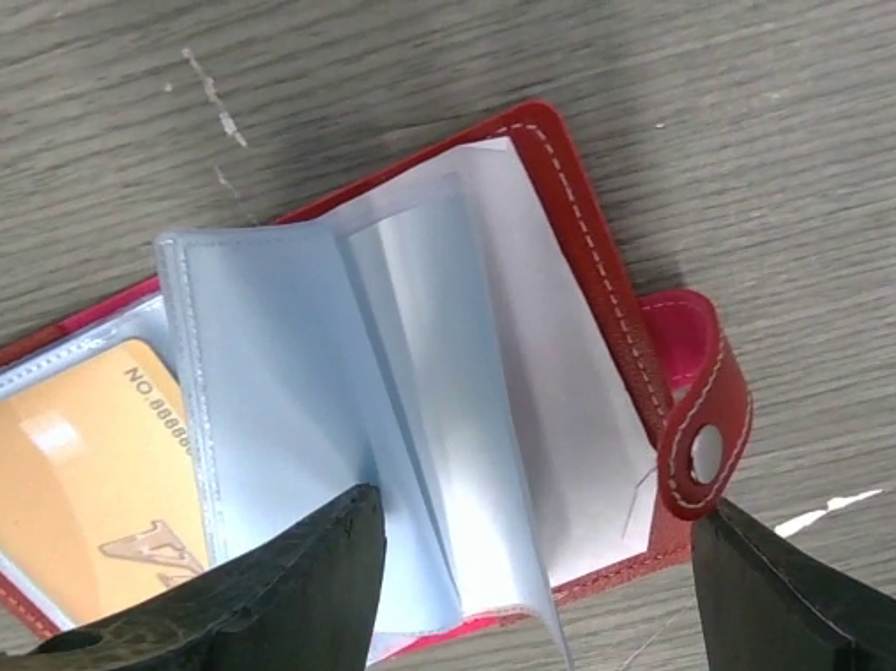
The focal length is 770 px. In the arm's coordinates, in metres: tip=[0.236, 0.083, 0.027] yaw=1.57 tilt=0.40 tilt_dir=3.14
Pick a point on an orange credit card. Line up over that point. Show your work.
Orange credit card: pixel (48, 477)
Spot straight below the gripper: (536, 495)
Error right in the picture ≈ -0.097 m
Error up in the picture ≈ 0.005 m
Picture right, in the arm's axes = (cos(yaw), sin(yaw)) = (cos(1.57), sin(1.57)) = (0.001, 1.000)
Picture up, in the arm's axes = (-sin(yaw), cos(yaw)) = (-1.000, 0.001)
Move = error right × picture right + error up × picture up = -0.097 × (0.001, 1.000) + 0.005 × (-1.000, 0.001) = (-0.005, -0.097) m
Target = tip + move = (0.236, 0.083) + (-0.005, -0.097) = (0.231, -0.014) m
Distance to move = √((-0.005)² + (-0.097)²) = 0.097 m
Lined up before the move (within 0.02 m)? 0.097 ≥ 0.02, so no
